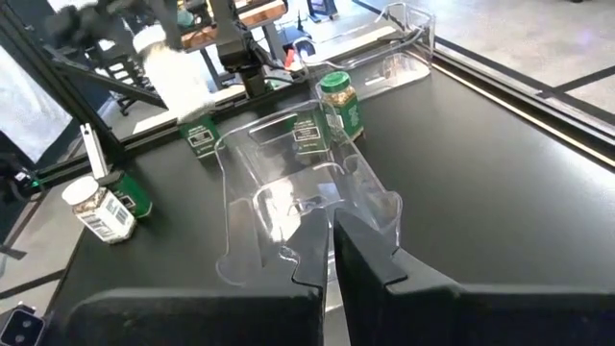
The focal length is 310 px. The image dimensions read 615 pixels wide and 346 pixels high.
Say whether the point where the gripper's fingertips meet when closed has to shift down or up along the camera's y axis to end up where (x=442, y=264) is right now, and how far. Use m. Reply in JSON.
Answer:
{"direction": "down", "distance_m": 0.071}

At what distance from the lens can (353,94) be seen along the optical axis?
0.41 meters

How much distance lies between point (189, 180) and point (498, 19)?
2.55m

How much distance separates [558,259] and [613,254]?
0.04 meters

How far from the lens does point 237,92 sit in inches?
25.11

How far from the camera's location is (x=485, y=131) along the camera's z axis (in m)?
0.40

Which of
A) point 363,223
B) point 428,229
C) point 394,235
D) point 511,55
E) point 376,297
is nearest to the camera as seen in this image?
point 376,297

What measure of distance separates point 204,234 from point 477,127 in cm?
38.6

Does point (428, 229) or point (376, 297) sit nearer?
point (376, 297)

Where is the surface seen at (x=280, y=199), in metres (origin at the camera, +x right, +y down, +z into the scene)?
(-0.034, 0.037, 0.410)

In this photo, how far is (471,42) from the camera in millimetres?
2092

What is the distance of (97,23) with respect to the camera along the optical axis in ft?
1.19

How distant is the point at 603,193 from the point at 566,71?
1793mm

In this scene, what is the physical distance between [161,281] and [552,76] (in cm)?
202.8

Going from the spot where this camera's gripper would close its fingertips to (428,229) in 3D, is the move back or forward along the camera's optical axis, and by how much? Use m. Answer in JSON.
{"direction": "forward", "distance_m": 0.217}

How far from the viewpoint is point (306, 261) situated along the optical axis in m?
0.07

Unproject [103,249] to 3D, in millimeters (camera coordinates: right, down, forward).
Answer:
(-292, 113, 446)

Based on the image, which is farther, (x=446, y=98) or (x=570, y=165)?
(x=446, y=98)

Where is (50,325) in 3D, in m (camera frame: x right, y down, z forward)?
(-0.311, 0.188, 0.376)

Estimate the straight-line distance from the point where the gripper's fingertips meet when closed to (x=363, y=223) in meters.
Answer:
0.02

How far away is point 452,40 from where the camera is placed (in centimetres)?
218.0

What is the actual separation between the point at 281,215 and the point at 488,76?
371mm

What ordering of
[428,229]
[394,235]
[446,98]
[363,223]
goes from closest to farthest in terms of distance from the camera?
1. [363,223]
2. [394,235]
3. [428,229]
4. [446,98]

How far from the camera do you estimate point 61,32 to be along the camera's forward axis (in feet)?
1.25

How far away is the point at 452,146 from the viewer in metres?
0.40

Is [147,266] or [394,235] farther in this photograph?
[147,266]

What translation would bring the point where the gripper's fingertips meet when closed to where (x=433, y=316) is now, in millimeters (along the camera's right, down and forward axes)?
(7, 1, -67)
